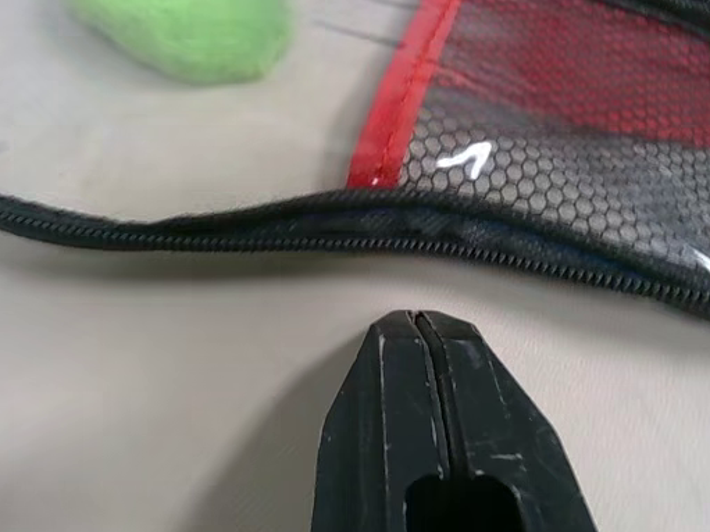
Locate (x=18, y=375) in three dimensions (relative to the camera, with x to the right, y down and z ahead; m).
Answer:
(-0.060, 0.020, 0.099)

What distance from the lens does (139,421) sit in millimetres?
94

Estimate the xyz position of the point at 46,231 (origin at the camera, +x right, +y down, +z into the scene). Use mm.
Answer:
(-60, -7, 109)

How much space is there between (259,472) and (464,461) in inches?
1.67

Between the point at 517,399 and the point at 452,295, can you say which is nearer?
the point at 517,399

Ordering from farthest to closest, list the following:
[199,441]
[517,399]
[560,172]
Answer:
[560,172], [199,441], [517,399]

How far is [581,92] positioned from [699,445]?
93mm

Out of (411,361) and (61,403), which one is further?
(61,403)

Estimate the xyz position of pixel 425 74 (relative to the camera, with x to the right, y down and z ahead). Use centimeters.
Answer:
(1.8, -4.9, 14.3)

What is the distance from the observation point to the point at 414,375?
7.2 centimetres

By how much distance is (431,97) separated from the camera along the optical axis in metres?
0.137

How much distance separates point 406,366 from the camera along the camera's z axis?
0.074 meters

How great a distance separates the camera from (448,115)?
13.3cm

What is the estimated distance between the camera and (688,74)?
0.155 meters

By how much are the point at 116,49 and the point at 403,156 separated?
90 millimetres

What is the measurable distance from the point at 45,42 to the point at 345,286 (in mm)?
116

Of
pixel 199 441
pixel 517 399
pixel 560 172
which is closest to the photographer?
pixel 517 399

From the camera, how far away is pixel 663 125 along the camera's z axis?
0.141 metres

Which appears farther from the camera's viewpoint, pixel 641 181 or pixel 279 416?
pixel 641 181

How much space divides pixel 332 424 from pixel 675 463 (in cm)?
6.5

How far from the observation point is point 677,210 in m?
0.122

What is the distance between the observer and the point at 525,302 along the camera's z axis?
110 mm
